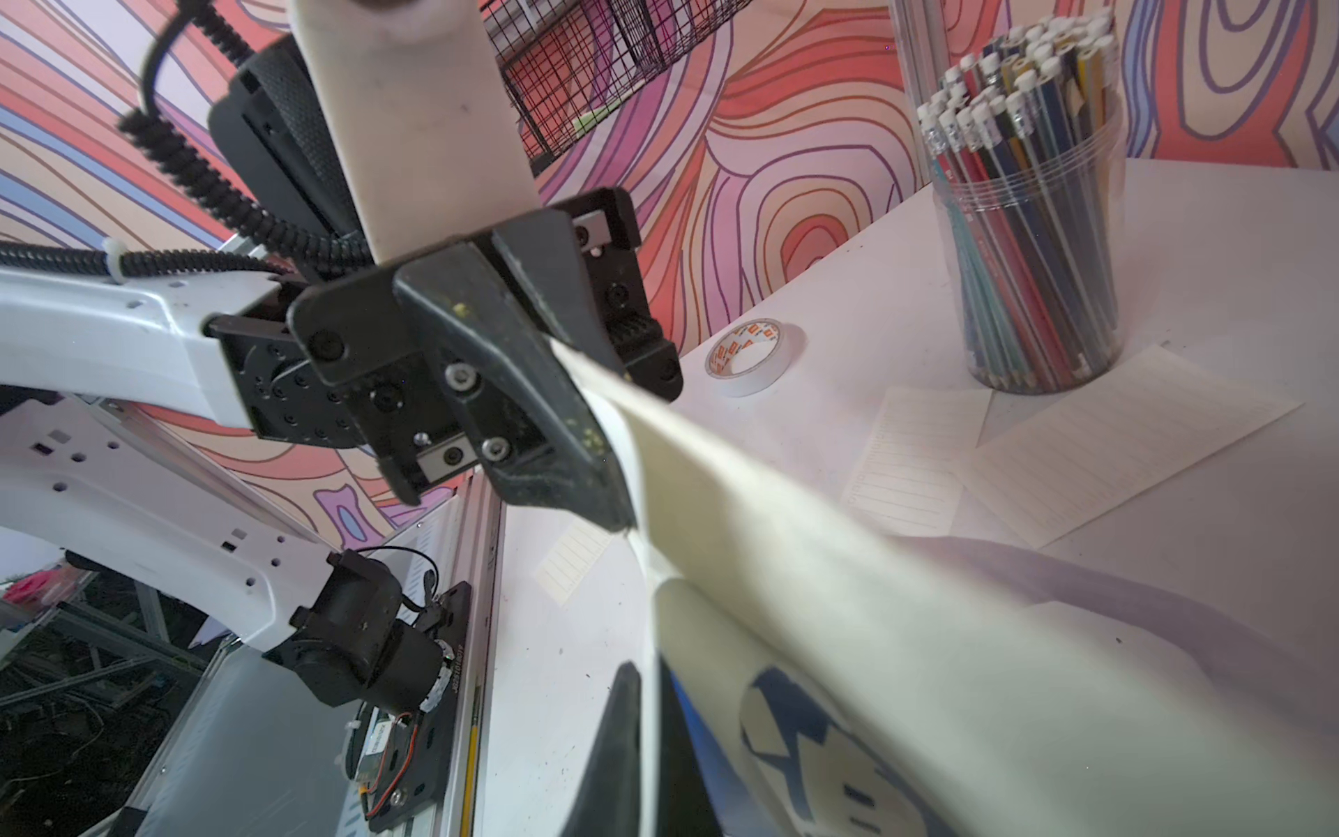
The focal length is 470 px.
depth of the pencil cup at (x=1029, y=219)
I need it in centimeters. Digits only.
25.5
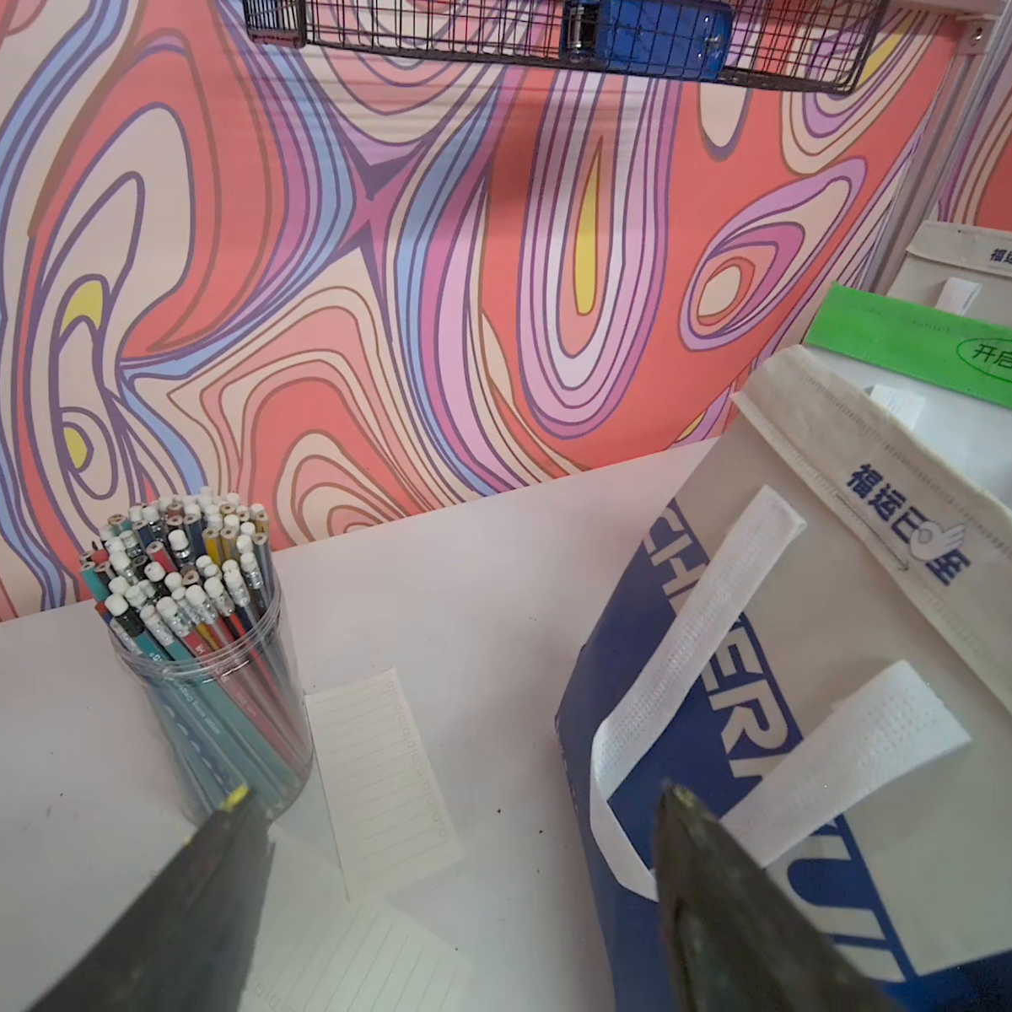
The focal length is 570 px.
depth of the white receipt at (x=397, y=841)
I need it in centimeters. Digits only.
34.6
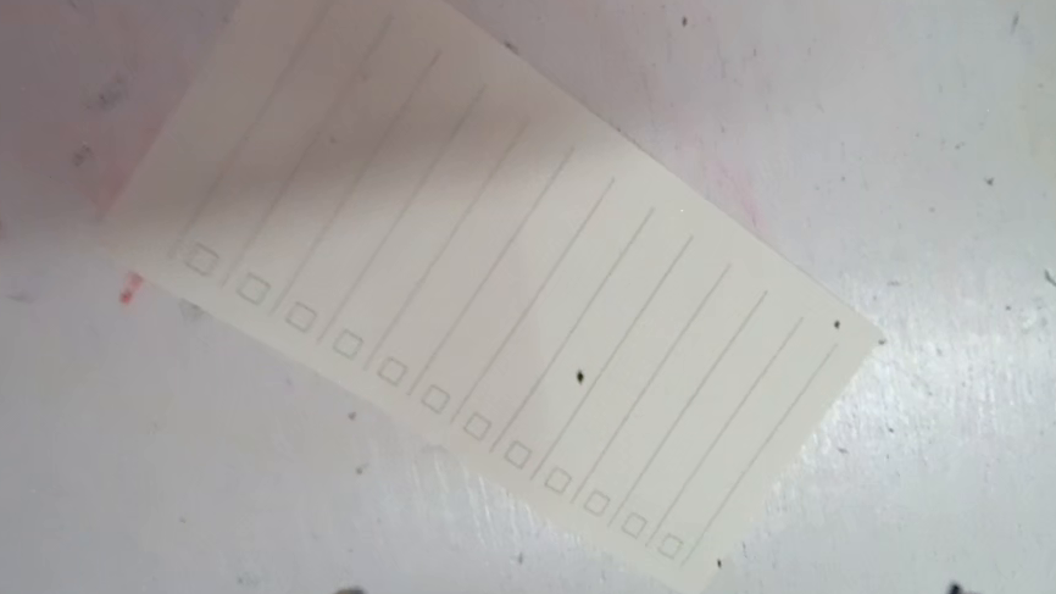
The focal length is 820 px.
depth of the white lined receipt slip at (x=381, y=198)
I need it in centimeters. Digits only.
15.5
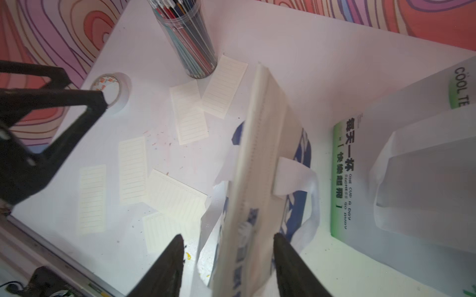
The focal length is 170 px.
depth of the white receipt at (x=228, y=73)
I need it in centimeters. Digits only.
40.4
